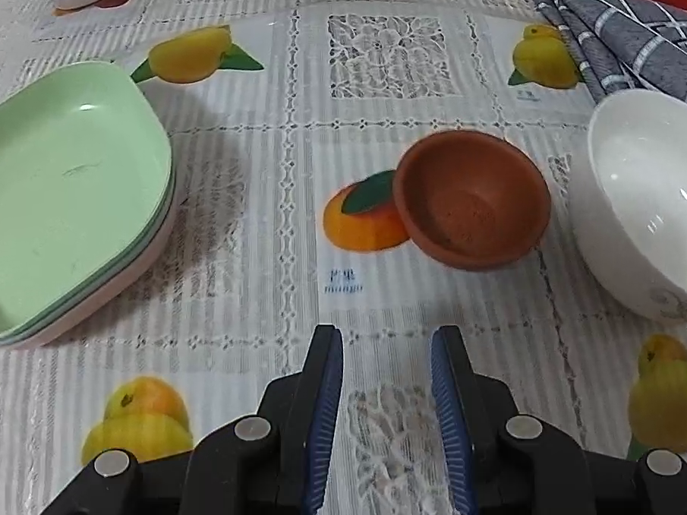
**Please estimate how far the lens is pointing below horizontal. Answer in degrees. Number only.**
63

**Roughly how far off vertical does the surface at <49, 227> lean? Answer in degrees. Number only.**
89

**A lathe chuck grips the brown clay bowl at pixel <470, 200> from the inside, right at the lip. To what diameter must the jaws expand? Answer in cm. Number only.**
6.3

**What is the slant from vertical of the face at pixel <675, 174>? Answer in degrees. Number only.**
39

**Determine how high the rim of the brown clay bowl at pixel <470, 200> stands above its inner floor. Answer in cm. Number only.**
2.0

